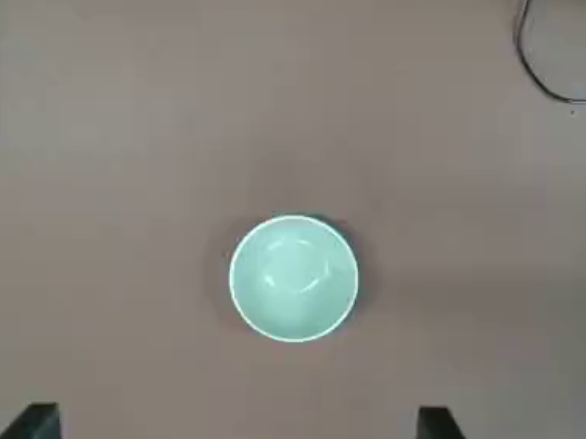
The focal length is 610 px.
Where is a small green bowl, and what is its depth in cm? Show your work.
Position in the image: (294, 269)
Opposite edges: (228, 278), (358, 278)
Apparent size = 358 - 228 = 130 px
Physical size ≈ 12.5 cm
Distance = focal length * physical size / apparent size = 610 * 12.5 / 130 = 58.7 cm
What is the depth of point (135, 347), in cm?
63.8
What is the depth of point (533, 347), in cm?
61.8
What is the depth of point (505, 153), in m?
0.60
